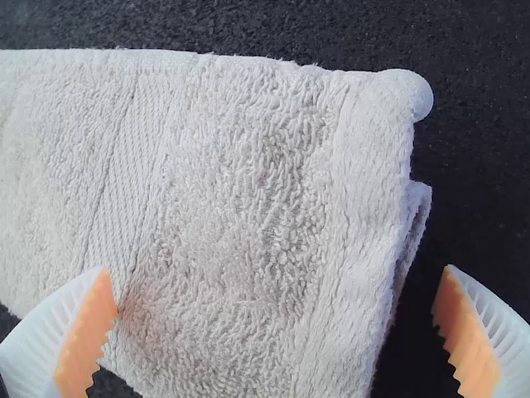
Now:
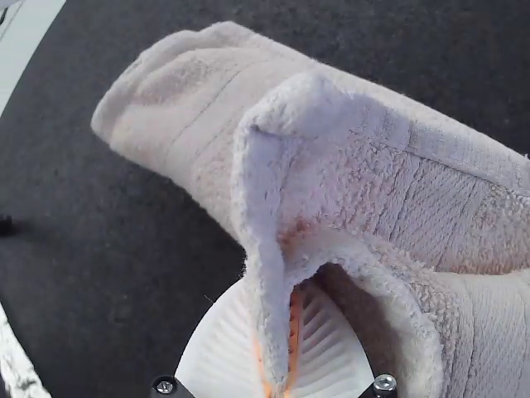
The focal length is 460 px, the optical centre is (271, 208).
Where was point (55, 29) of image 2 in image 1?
out of view
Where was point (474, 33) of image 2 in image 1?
out of view
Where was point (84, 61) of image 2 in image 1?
out of view
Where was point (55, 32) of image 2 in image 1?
out of view
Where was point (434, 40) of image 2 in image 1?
out of view
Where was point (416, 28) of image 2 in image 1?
out of view
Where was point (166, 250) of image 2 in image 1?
out of view
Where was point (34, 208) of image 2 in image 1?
out of view
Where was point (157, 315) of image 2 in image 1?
out of view
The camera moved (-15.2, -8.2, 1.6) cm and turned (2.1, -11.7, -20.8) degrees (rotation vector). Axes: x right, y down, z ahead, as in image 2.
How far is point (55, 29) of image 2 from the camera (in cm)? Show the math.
Same point in image 1: out of view, so can't triangulate
Depth ≈ 41.7 cm
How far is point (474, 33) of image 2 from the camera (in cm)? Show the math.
Same point in image 1: out of view, so can't triangulate
Depth ≈ 19.5 cm
